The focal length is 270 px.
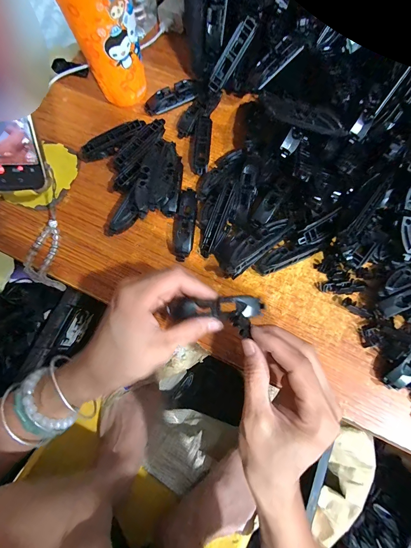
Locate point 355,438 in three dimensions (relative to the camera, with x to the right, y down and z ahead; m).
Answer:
(0.310, 0.340, 0.565)

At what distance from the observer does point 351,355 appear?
0.865 feet

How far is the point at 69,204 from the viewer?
0.320m

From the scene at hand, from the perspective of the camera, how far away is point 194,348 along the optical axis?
1.690 feet

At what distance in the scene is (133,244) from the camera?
30.3cm

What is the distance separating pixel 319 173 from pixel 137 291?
0.707 feet

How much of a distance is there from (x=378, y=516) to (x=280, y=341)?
2.582ft

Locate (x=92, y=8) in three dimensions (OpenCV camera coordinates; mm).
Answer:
(-104, -243, 250)

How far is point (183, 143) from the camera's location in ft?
1.108

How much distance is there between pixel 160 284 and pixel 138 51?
284mm

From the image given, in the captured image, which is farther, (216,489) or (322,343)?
(216,489)

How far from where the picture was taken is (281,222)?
0.269 m

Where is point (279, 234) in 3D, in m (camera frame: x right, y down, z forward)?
(0.072, -0.039, 0.264)

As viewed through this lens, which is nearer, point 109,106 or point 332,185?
point 332,185

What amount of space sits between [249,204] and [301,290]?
0.104 meters

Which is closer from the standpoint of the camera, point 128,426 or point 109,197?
point 109,197

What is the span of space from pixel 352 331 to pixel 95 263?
276mm

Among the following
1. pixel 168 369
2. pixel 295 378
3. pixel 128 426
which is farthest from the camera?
pixel 168 369

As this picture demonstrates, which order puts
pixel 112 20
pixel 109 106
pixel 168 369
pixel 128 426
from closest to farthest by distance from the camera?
pixel 112 20 → pixel 109 106 → pixel 128 426 → pixel 168 369

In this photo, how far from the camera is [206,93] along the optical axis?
1.099 ft

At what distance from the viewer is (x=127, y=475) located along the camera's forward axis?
35.9cm

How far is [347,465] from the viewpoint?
0.555m

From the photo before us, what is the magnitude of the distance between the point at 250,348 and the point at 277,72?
30.6cm
